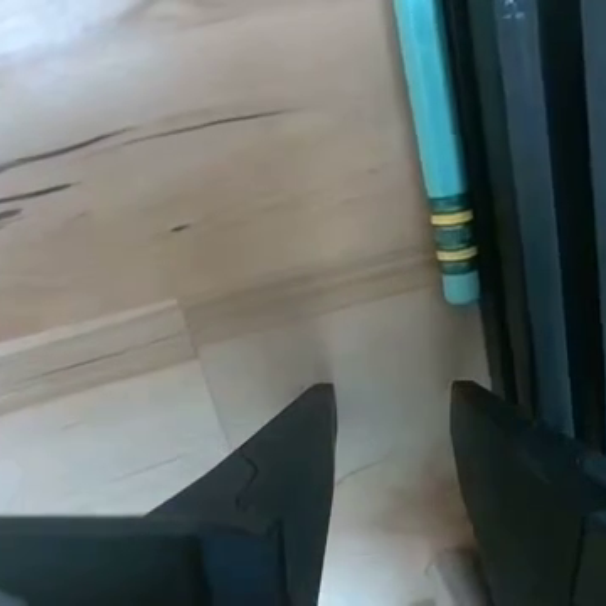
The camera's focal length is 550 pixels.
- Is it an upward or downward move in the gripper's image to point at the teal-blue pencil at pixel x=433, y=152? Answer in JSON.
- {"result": "up"}
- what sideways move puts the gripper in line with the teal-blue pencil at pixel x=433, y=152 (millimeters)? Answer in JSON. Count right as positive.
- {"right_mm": 5}
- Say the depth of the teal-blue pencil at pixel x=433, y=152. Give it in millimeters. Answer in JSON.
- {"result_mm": 92}
